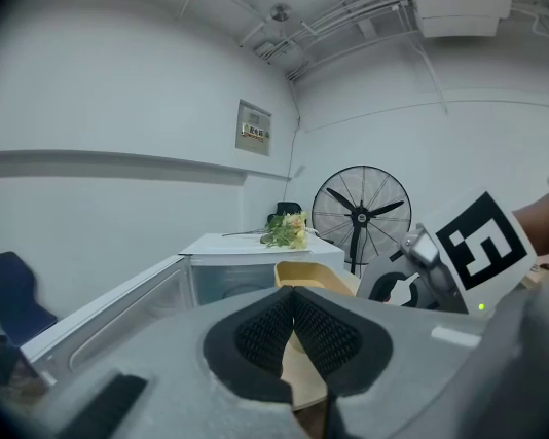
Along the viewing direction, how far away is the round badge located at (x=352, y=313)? The camera can't see the round badge from here.
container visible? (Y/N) Y.
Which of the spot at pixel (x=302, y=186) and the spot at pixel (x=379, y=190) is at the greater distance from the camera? The spot at pixel (x=302, y=186) is deeper.
